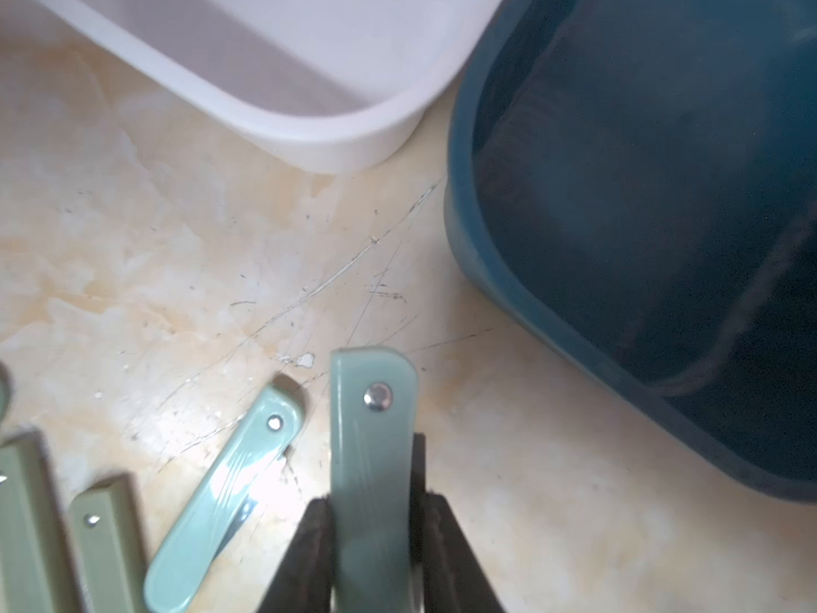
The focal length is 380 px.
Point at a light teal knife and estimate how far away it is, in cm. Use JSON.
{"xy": [271, 425], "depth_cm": 15.5}
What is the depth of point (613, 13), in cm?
16.2
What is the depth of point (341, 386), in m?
0.09
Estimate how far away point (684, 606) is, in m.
0.17
